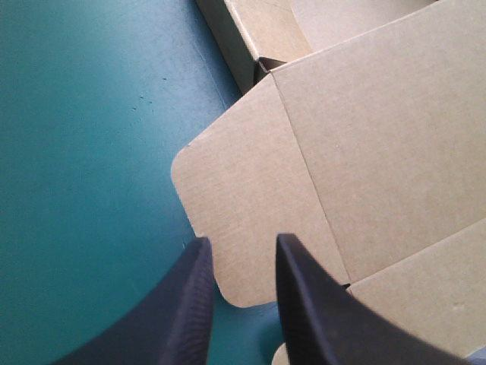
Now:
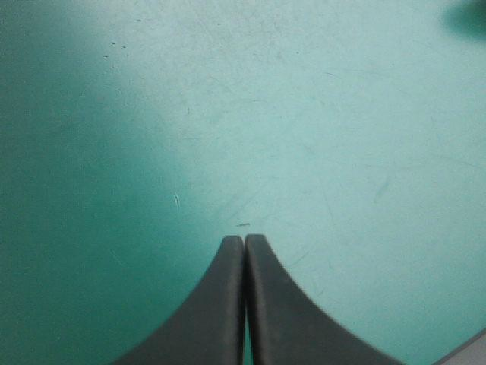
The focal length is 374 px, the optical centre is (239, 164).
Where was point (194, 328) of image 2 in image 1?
on the gripper
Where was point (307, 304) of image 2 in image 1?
on the gripper
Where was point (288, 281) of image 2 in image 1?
on the gripper
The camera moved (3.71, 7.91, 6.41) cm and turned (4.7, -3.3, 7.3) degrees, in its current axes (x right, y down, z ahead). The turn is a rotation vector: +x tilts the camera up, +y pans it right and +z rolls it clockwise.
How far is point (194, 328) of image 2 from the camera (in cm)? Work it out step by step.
Match in image 1: it moves with the camera, so can't triangulate
Estimated depth ≈ 7.0 cm
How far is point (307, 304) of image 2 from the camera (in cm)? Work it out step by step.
Match in image 1: it moves with the camera, so can't triangulate
Estimated depth ≈ 7.7 cm
